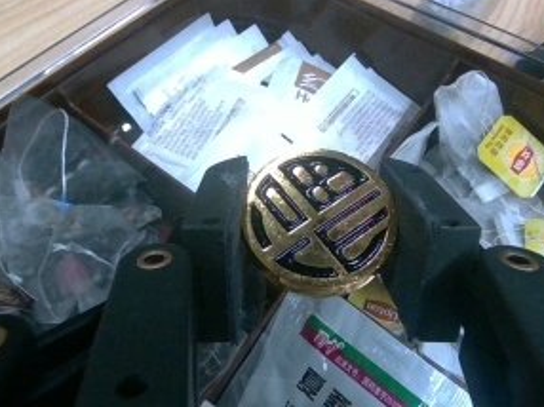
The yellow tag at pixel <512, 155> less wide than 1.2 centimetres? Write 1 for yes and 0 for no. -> 0
